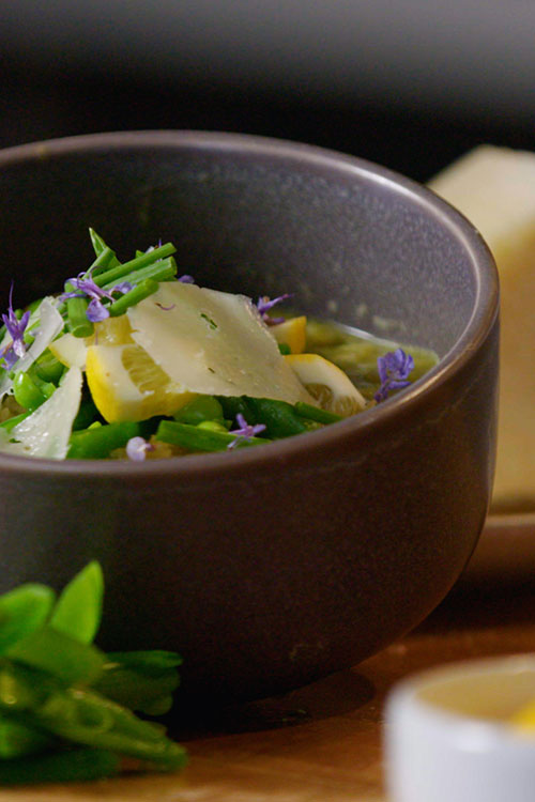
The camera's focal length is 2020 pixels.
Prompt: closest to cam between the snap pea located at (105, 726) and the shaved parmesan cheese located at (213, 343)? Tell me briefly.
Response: The snap pea sits closer.

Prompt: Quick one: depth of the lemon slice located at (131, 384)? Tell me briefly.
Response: Around 46.5 centimeters.

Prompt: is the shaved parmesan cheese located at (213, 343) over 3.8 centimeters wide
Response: no

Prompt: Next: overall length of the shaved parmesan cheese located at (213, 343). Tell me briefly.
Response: close to 4.7 centimeters

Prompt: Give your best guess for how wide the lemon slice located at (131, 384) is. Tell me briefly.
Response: 1.8 centimeters wide.

